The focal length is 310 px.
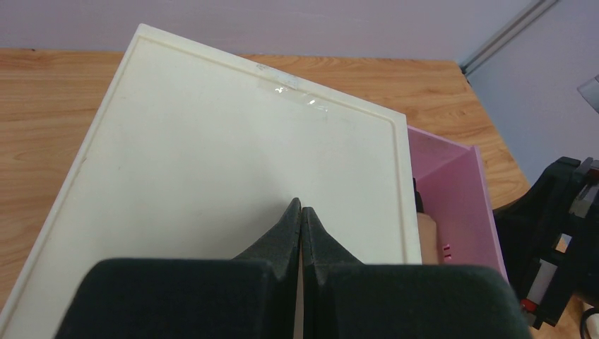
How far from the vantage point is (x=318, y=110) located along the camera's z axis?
180 millimetres

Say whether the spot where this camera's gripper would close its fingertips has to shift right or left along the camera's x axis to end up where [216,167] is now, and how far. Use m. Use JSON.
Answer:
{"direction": "left", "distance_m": 0.041}

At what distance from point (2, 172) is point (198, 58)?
295 mm

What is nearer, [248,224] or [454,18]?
[248,224]

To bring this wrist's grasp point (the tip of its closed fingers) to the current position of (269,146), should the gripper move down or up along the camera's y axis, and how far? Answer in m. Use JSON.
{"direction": "up", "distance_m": 0.032}

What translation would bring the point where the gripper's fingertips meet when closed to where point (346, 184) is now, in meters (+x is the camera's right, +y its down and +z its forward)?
(0.024, -0.012, 0.018)

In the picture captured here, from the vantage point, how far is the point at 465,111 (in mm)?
685

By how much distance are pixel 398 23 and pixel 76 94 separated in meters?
0.52

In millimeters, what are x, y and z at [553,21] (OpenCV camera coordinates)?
(528, -321, 640)

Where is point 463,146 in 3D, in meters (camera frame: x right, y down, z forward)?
(0.118, -0.019, 0.225)

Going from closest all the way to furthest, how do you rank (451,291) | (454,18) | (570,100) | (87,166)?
(451,291)
(87,166)
(454,18)
(570,100)

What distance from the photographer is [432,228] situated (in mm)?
244

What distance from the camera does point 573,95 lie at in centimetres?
63.4

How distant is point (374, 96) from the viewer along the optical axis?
582 millimetres

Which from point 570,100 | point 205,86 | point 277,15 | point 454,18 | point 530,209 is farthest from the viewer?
point 570,100

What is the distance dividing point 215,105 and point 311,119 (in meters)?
0.05

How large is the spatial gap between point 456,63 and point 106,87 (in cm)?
77.2

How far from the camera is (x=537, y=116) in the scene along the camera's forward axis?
2.277ft

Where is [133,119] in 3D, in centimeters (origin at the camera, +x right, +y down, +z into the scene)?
(-7.7, -2.4, 13.7)

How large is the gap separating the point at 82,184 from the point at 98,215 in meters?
0.01

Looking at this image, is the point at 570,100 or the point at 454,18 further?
the point at 570,100

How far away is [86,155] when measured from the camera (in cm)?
12.4

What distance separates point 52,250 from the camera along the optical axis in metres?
0.11

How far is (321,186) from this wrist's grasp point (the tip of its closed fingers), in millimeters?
19

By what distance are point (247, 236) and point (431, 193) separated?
17.8cm

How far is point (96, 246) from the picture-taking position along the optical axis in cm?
11.2

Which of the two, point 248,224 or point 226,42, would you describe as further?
point 226,42
